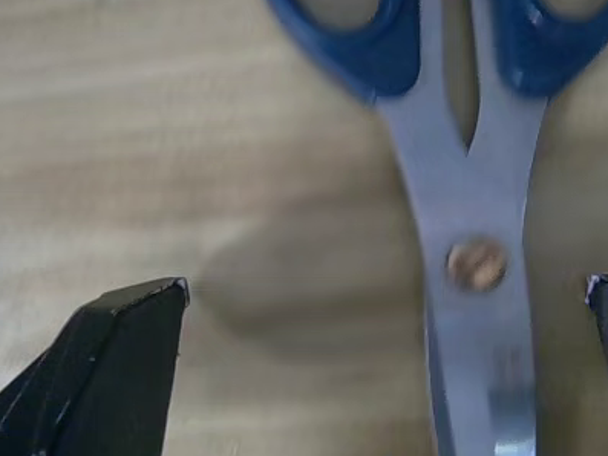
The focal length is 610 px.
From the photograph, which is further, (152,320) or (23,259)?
(23,259)

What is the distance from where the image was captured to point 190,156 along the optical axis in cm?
11.5

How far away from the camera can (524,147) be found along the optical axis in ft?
0.331

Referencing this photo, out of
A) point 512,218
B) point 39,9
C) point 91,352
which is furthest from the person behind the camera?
point 39,9

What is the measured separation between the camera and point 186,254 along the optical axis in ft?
0.375

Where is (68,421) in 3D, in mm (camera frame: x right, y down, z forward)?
(-26, 21, 66)

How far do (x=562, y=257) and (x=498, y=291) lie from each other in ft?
0.051

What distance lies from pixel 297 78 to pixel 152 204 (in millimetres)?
36

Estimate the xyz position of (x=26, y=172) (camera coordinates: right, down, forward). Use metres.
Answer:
(-0.054, -0.011, 0.119)

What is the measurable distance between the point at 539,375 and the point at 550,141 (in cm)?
4.2

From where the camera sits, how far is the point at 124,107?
0.118 m

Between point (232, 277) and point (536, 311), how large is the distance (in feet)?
0.181

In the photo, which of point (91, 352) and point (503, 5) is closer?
point (91, 352)

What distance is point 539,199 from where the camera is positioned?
10.5cm

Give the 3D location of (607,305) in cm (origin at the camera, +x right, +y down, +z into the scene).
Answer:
(4.8, 1.2, 9.1)

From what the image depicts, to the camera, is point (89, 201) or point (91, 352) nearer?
point (91, 352)

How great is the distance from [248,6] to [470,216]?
58 mm

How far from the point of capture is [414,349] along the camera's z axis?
0.352 feet

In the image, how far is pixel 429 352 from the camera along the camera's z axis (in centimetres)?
10.0

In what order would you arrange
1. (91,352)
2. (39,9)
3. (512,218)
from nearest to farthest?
(91,352) → (512,218) → (39,9)

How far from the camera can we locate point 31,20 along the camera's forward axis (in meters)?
0.122

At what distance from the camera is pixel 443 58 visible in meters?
0.106

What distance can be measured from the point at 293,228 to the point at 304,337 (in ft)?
0.066
